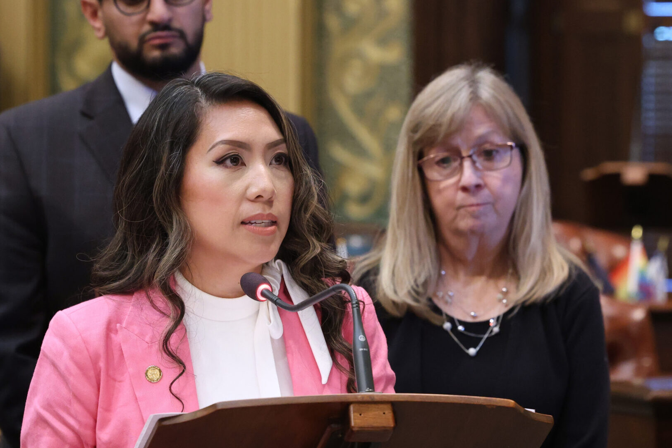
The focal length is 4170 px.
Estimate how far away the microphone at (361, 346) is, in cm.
399.9
